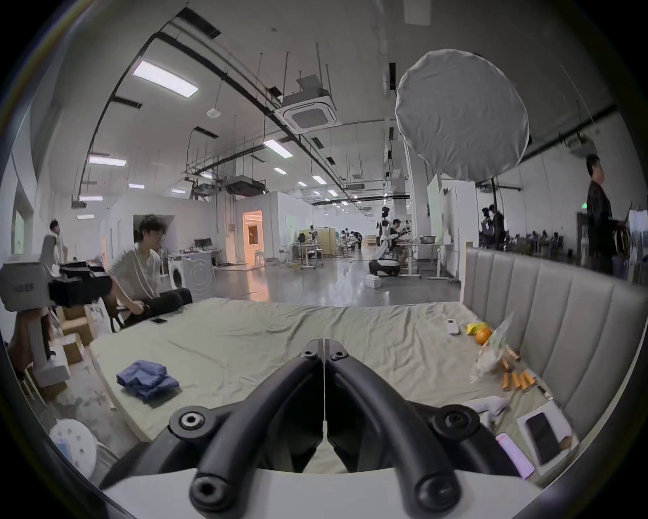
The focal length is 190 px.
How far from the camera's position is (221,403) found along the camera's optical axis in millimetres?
399

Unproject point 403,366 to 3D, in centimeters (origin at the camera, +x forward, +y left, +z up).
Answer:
(56.1, -27.5, -36.9)

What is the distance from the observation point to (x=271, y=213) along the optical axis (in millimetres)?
7423

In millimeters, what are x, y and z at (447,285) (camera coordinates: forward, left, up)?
(3003, -2231, -460)

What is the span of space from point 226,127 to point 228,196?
3.084 m

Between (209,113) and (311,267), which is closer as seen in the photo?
(209,113)

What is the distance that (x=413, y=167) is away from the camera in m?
5.417

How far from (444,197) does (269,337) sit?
4480 millimetres

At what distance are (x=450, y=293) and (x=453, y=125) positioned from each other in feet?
8.368

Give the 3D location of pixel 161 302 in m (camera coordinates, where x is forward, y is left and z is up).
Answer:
(1.034, 1.172, -0.310)

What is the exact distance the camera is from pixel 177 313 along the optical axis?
3.515 ft

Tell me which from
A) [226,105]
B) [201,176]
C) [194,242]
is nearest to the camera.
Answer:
[226,105]

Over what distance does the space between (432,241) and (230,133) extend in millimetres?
7471

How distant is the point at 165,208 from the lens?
5490 millimetres

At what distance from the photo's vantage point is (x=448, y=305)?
101.0 cm

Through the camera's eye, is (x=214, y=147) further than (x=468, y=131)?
Yes

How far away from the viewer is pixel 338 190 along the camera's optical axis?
789.0 centimetres

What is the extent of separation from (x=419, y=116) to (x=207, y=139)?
7.977 metres

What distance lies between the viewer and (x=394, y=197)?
7.071 metres

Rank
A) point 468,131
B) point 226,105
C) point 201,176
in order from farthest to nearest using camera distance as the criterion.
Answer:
point 201,176
point 226,105
point 468,131

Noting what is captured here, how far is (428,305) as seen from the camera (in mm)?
1060

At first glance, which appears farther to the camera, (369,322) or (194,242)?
(194,242)

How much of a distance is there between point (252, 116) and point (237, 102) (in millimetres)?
869
